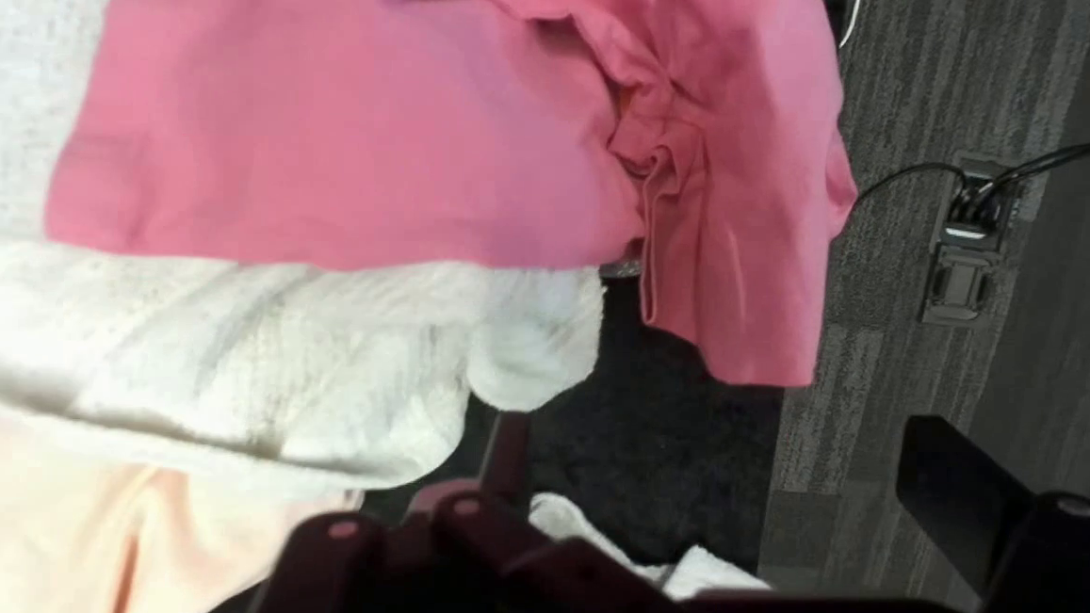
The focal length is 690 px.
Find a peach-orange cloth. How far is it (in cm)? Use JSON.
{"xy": [126, 542], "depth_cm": 25.4}
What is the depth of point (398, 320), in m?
0.213
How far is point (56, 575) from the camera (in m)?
0.251
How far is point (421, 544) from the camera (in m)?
0.112
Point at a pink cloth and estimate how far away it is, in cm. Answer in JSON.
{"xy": [348, 133], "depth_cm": 19.0}
